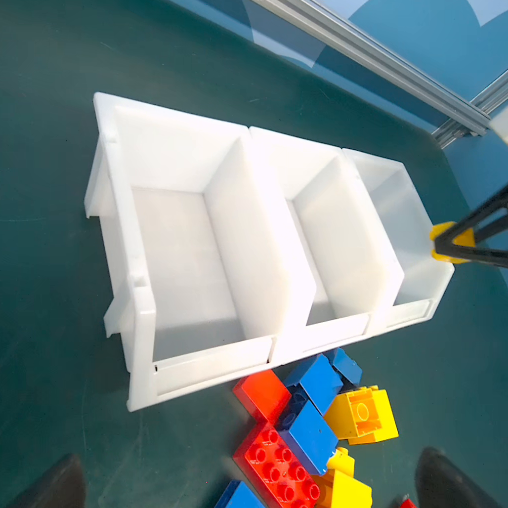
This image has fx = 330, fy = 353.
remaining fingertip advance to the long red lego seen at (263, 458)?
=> About 0.090 m along the axis.
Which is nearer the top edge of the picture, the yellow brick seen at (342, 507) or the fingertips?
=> The fingertips are nearer the top of the picture than the yellow brick seen at (342, 507).
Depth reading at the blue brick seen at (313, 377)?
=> Depth: 0.269 m.
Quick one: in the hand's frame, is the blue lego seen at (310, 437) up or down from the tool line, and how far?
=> The gripper's vertical error to the blue lego seen at (310, 437), expressed in its own frame, is 0.127 m down.
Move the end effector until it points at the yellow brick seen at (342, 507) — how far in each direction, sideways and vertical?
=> The offset is 0.069 m right and 0.162 m down.
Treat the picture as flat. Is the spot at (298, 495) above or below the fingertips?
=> In the picture, the spot at (298, 495) is below the fingertips.
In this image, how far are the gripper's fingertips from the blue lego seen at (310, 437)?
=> I estimate 0.171 m.
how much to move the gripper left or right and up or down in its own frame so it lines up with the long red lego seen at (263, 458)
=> The alignment correction needed for the long red lego seen at (263, 458) in the tool frame is 0.012 m right and 0.127 m down.
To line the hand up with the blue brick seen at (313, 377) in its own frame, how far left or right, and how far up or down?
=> The alignment correction needed for the blue brick seen at (313, 377) in the tool frame is 0.054 m right and 0.108 m down.
